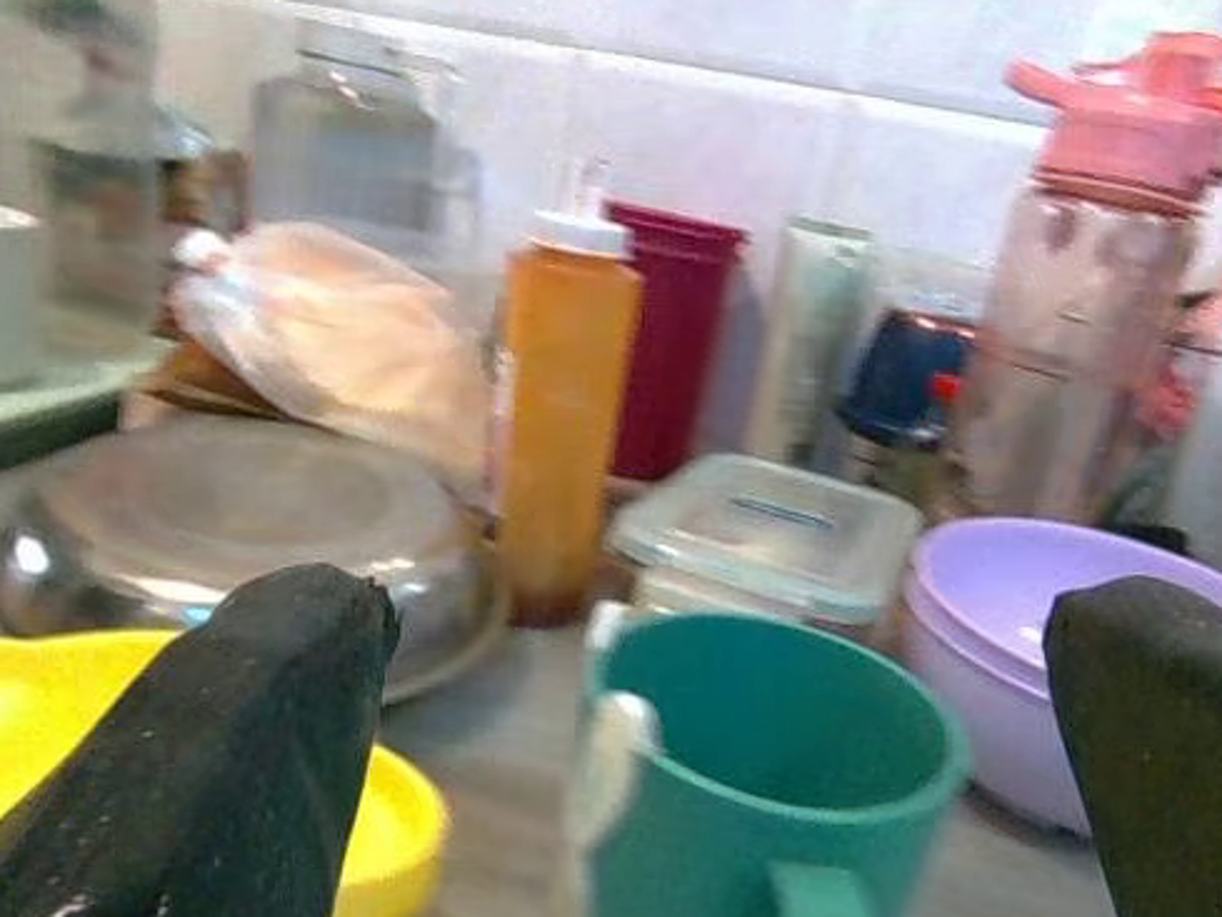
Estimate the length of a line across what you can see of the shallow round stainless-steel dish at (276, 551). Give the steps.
Physical size ≈ 16.7 cm
Opposite edges: (18, 504), (505, 593)
Size in the image = √((505 - 18)² + (593 - 504)²) = 495 px
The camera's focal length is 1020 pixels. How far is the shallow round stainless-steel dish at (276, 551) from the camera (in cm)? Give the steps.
Depth = focal length · physical size / size in the image = 1020 · 16.7 / 495 = 34.4 cm
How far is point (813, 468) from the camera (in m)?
0.62
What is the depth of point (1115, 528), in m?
0.46
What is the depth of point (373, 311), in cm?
45.3
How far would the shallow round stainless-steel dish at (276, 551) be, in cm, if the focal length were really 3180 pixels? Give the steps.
Depth = focal length · physical size / size in the image = 3180 · 16.7 / 495 = 107.3 cm
